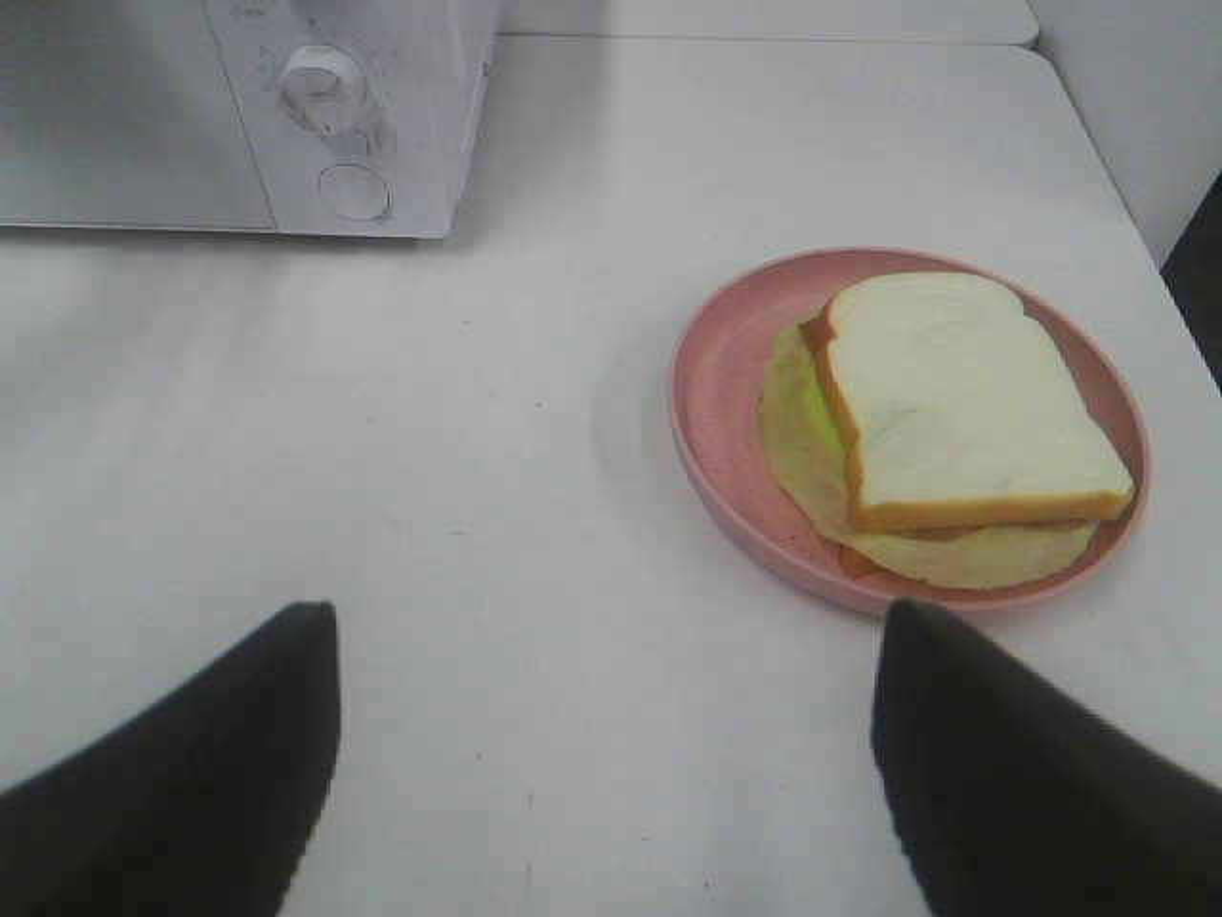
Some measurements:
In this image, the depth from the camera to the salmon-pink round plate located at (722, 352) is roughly 471 mm.
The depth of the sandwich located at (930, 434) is 389 mm.
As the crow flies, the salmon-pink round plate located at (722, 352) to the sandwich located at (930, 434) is 118 mm.
